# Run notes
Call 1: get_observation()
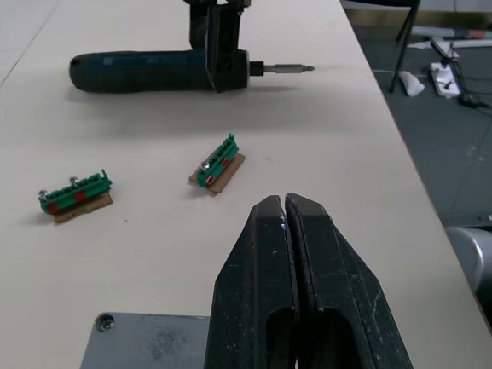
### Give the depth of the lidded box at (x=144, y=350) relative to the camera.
139 mm

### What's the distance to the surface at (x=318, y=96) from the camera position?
339 mm

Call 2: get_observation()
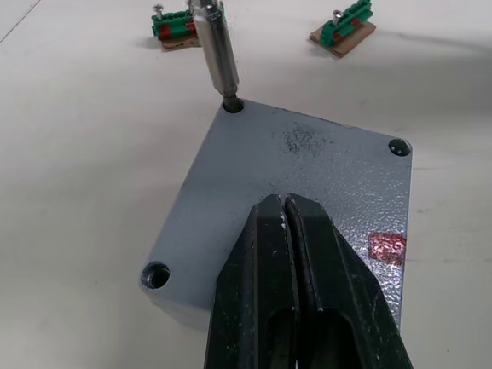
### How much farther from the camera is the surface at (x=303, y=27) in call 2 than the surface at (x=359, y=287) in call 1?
176 mm

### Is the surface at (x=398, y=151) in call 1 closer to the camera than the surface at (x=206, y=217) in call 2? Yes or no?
No

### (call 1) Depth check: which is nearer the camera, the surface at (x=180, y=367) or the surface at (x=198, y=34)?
The surface at (x=180, y=367)

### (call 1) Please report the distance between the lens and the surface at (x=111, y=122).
310 mm

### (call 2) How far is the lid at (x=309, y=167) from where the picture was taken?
113 mm

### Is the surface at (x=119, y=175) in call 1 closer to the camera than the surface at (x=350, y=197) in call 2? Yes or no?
No

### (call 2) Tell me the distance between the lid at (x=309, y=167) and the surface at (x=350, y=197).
16 mm

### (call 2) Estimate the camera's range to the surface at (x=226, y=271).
70 mm

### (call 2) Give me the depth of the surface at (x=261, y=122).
121 mm

